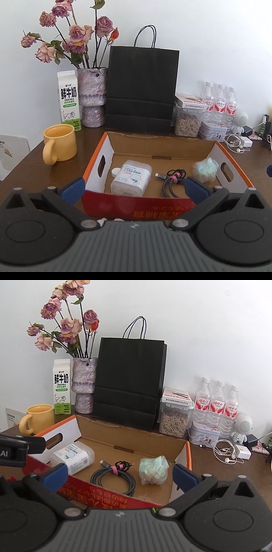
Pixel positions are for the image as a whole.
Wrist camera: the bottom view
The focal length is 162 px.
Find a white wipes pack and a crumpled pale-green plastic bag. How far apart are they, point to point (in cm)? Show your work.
White wipes pack: pixel (72, 456), depth ≈ 32.2 cm
Crumpled pale-green plastic bag: pixel (154, 470), depth ≈ 30.1 cm
Difference in the image plane ≈ 16.8 cm
Depth difference = 32.2 − 30.1 = 2.1 cm
Straight-line distance = √(difference in the image plane² + depth difference²) = √(16.8² + 2.1²) = 16.9 cm
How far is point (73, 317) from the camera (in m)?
0.655
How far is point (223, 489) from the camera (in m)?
0.074
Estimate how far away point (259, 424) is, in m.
0.504
